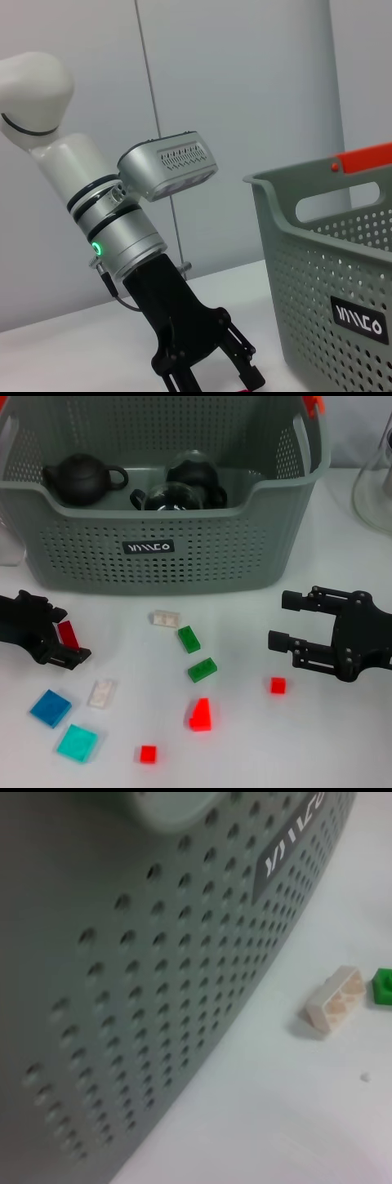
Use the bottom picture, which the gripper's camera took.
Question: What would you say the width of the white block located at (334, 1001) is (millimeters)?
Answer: roughly 21mm

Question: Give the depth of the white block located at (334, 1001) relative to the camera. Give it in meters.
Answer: roughly 0.235m

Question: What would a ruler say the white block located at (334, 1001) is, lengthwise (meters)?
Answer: roughly 0.035m

